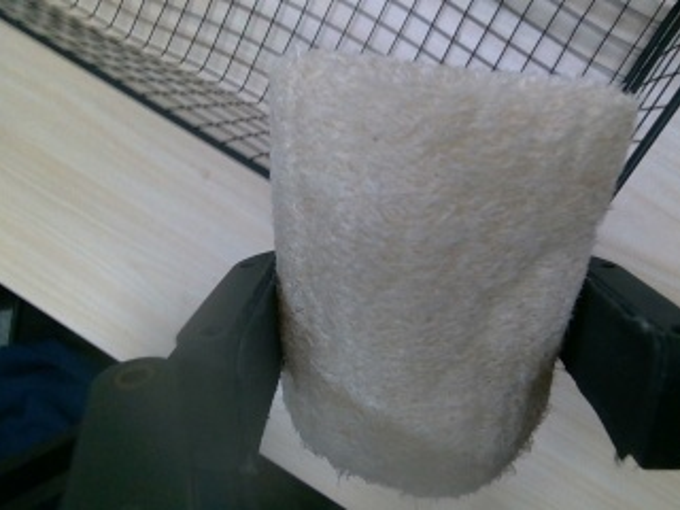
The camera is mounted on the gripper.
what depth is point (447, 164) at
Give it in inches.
Close to 2 inches.
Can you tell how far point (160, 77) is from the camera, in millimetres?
That's 261 millimetres.
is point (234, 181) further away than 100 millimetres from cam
yes
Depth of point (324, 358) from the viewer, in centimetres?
It's roughly 7 centimetres from the lens.
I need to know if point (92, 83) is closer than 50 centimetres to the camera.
yes
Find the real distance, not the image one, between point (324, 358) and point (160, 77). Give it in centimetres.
Estimated: 24 centimetres.
